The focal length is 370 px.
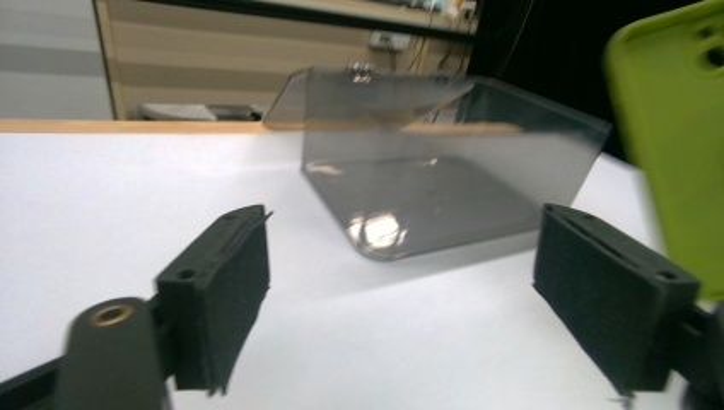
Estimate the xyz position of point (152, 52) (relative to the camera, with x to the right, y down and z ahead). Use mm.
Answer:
(-686, -501, 1203)

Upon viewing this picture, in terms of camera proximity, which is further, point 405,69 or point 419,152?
point 405,69

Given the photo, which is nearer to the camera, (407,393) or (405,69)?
(407,393)

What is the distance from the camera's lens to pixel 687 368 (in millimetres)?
63

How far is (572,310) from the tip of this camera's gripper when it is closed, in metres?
0.051

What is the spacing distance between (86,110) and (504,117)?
131.2 cm

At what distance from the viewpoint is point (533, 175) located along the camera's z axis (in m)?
0.292

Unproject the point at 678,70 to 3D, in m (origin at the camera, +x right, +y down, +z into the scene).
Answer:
(0.170, -0.072, 0.198)

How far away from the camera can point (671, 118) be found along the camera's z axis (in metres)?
0.197

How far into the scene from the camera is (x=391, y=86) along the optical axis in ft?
1.272

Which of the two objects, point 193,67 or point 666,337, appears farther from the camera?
point 193,67

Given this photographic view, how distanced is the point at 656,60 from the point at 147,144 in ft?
1.344

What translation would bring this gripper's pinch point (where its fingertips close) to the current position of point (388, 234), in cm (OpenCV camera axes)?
(0.8, 1.3, 14.3)

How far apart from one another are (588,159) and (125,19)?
133.2 centimetres

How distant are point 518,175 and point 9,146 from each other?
42.5 cm

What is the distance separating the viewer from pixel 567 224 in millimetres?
89

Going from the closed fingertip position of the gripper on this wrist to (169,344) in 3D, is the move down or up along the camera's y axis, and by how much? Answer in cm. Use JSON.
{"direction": "down", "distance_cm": 1.7}

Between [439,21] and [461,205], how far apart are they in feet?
4.921

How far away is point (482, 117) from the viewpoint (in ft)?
1.438

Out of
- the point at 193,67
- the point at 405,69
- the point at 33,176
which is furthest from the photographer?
the point at 405,69

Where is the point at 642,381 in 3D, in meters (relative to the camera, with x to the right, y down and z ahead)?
(0.052, 0.033, 0.069)

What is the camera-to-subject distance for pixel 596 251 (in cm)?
7.8

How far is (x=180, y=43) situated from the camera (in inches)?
48.11

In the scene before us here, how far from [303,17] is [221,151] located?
0.835 meters

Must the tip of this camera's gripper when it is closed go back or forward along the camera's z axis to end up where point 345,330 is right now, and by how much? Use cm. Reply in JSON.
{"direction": "forward", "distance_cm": 9.4}

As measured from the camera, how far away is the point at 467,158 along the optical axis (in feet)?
0.813

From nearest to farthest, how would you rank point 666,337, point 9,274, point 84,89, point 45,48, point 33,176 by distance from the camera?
point 666,337, point 9,274, point 33,176, point 45,48, point 84,89
